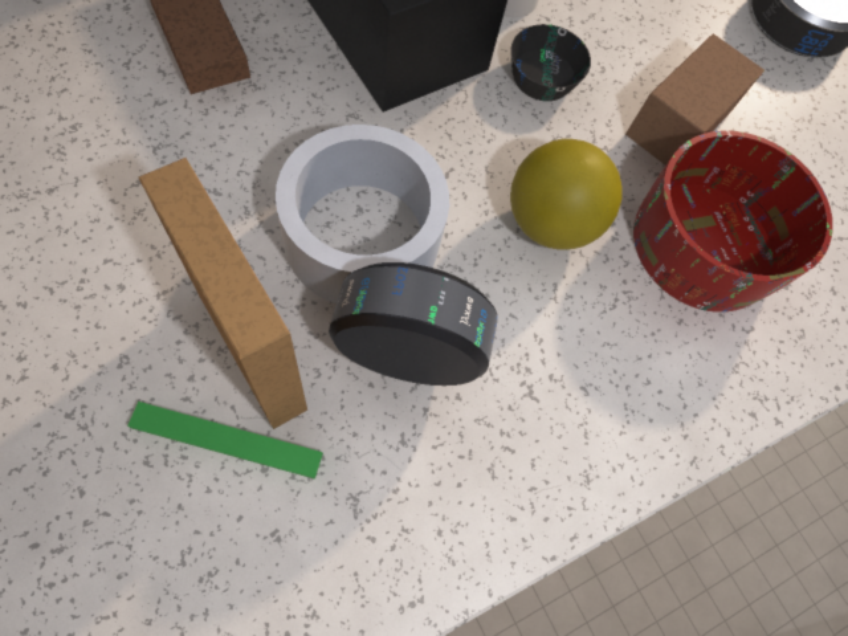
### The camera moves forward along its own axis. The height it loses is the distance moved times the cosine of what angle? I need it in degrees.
23

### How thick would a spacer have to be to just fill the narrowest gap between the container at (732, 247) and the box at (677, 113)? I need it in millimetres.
5

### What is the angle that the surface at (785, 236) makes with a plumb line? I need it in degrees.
4

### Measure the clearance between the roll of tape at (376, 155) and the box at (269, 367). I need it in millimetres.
34

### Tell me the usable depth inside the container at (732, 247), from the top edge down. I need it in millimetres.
50

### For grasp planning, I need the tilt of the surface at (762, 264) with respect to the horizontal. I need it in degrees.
0

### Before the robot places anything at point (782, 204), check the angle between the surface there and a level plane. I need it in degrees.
87

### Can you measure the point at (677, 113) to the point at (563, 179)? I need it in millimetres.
115

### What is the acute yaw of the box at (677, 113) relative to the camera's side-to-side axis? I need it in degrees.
47

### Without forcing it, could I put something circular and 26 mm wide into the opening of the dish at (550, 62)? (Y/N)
Y

